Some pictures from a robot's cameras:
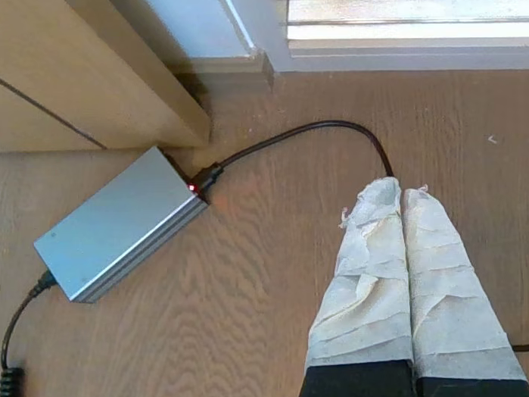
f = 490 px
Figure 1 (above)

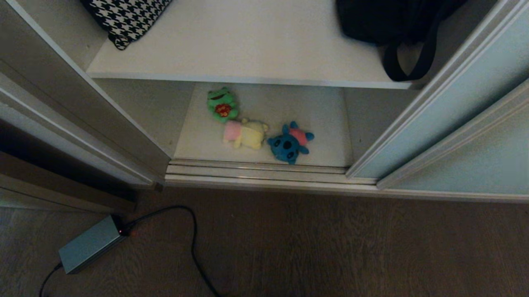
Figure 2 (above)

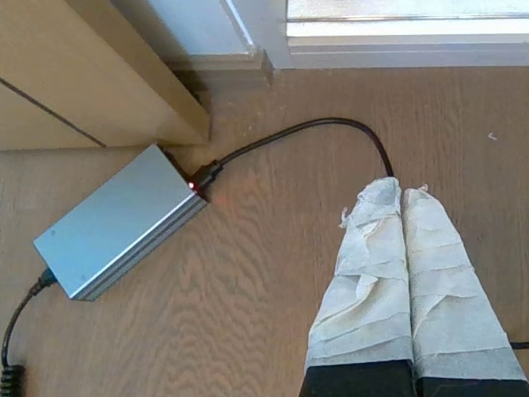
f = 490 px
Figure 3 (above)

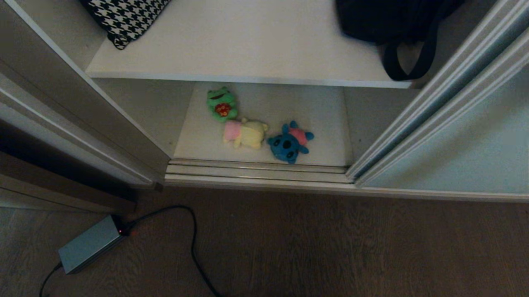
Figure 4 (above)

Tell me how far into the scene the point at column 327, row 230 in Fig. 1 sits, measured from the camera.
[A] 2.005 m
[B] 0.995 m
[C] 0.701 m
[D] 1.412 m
C
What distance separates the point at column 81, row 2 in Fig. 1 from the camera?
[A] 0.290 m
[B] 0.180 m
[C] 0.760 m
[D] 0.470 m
D
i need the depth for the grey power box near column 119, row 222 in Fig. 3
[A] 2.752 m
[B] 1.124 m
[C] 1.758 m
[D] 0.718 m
D
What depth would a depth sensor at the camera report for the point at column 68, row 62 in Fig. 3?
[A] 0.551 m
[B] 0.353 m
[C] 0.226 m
A
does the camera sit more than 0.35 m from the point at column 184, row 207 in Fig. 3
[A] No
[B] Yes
B
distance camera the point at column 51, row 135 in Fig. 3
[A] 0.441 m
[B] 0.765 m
B
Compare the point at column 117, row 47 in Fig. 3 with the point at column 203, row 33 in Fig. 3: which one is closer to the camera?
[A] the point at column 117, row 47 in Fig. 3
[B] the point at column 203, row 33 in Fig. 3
A
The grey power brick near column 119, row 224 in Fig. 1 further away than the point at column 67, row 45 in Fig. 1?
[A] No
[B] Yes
B
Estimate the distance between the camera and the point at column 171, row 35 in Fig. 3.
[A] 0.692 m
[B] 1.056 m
A
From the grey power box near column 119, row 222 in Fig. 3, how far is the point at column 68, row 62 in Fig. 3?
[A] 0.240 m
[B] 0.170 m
A
